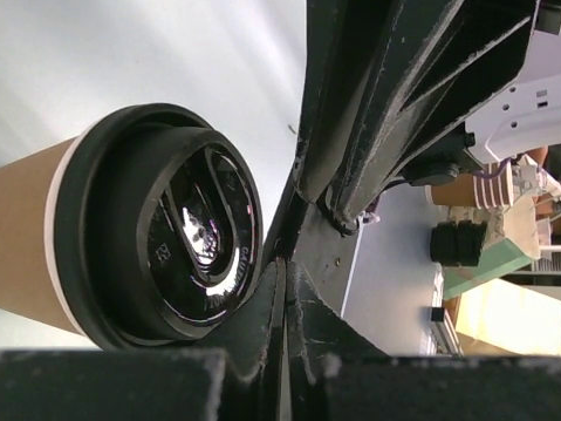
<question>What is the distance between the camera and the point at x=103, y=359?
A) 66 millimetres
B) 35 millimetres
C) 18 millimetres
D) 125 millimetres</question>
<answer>B</answer>
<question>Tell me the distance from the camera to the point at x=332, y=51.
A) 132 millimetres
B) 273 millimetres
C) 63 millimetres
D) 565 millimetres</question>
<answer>A</answer>
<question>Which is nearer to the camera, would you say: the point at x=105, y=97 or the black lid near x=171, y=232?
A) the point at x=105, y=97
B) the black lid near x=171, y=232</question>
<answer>B</answer>
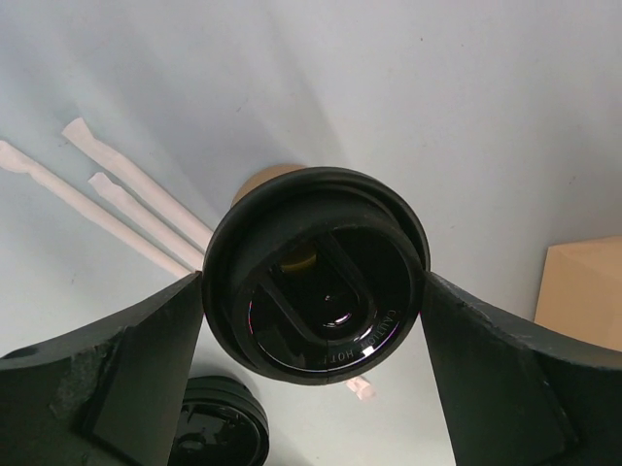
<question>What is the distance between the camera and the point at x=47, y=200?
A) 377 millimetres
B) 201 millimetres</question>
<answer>B</answer>
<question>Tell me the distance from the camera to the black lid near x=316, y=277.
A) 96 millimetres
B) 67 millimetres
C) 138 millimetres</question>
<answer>C</answer>
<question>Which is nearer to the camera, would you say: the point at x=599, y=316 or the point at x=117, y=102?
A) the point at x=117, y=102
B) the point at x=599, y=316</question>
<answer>A</answer>
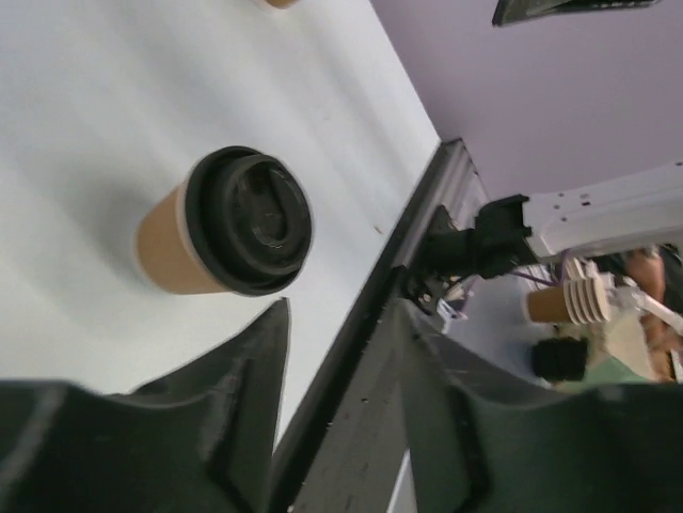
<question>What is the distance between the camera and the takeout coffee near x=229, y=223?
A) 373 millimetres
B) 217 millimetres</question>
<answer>B</answer>
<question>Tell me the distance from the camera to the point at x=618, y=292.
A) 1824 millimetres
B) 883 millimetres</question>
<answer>B</answer>
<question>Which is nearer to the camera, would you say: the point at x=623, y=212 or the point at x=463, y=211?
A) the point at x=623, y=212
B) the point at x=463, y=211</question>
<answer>A</answer>
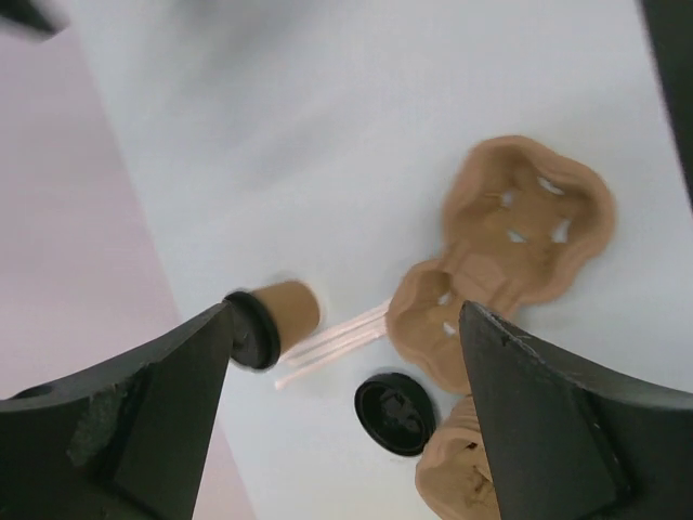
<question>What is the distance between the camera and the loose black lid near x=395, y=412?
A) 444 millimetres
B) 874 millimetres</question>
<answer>A</answer>
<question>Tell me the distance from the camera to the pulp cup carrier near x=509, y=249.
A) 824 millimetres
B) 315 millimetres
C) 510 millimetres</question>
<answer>B</answer>
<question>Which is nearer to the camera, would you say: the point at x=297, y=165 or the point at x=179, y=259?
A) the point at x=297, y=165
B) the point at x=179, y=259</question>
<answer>A</answer>
